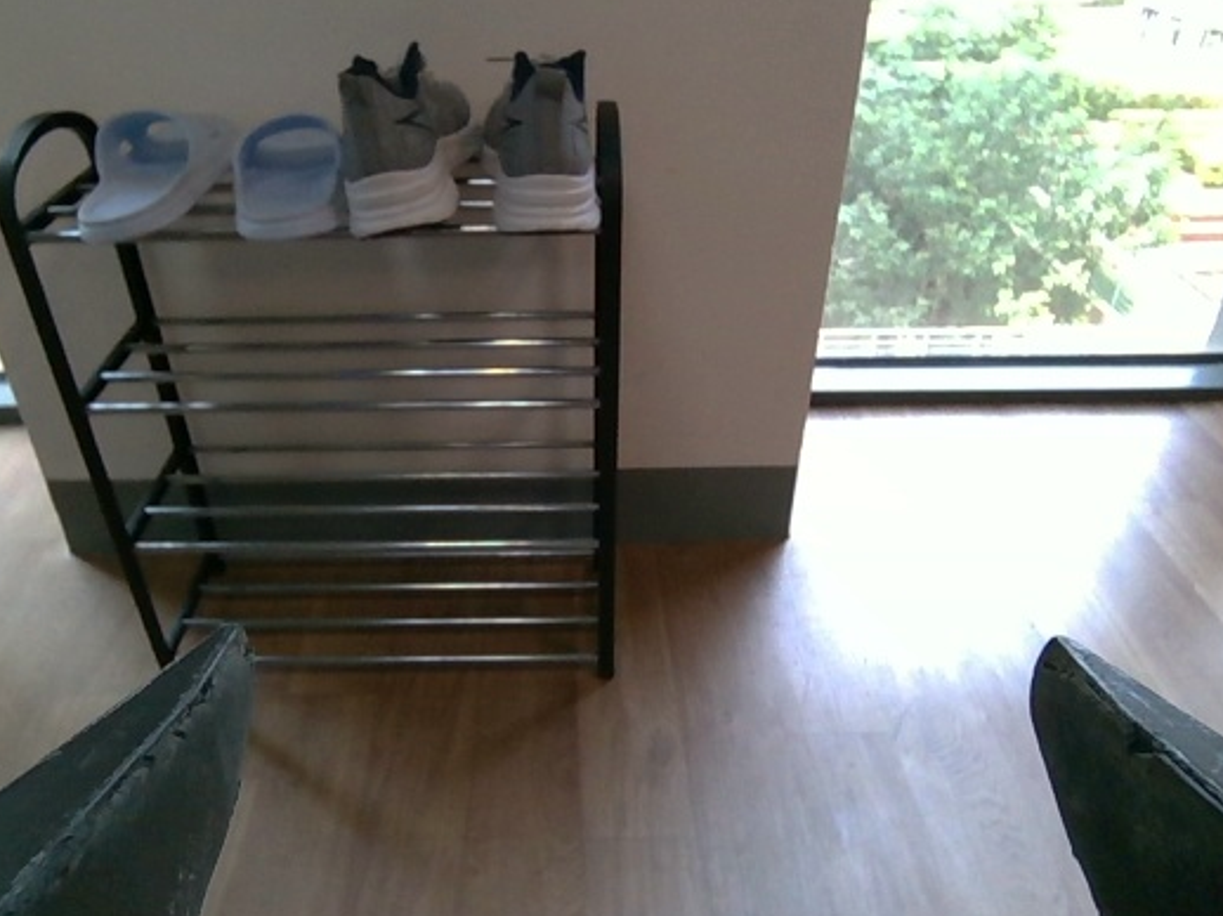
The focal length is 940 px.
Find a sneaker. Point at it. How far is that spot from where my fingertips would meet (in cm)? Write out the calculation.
Where the fingertips would meet: at (641, 661), depth ~ 10.0 cm
Sneaker: at (537, 145), depth ~ 70.7 cm
Ahead = object depth - fingertip depth = 70.7 - 10.0 = 60.7 cm
Right of the fingertips ~ -3.1 cm
Down from the fingertips ~ -25.3 cm
Distance = sqrt(ahead**2 + right**2 + down**2) = sqrt(60.7**2 + (-3.1)**2 + (-25.3)**2) = 65.8 cm
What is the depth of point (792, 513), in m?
1.249
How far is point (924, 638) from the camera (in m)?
1.064
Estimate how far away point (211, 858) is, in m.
0.089
